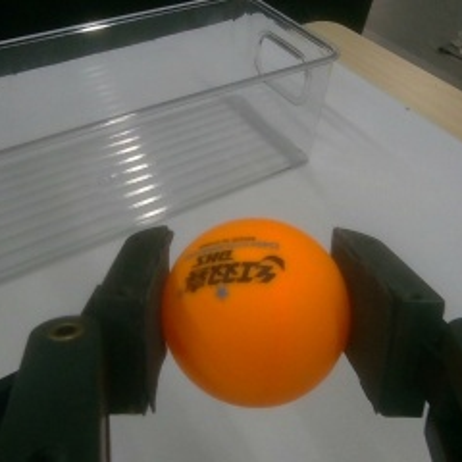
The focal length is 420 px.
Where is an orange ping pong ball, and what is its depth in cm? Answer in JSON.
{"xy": [255, 310], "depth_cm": 7.3}
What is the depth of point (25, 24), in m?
1.10
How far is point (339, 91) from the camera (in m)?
0.33
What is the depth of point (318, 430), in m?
0.17
